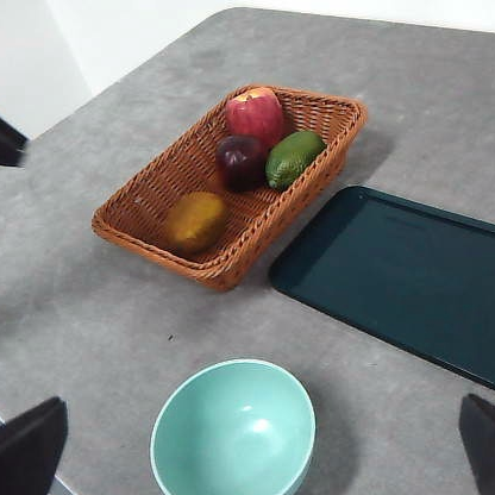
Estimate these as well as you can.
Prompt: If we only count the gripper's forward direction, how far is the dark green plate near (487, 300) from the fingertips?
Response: 12.8 in

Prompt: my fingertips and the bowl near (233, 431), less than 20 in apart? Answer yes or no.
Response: Yes

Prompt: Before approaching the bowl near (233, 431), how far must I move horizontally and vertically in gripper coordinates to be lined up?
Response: Left by 0.9 in / down by 7.5 in

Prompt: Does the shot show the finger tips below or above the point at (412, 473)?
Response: Above

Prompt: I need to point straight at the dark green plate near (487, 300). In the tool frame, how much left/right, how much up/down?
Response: Right by 7.6 in / down by 4.3 in

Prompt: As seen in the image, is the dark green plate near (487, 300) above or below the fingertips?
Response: Above

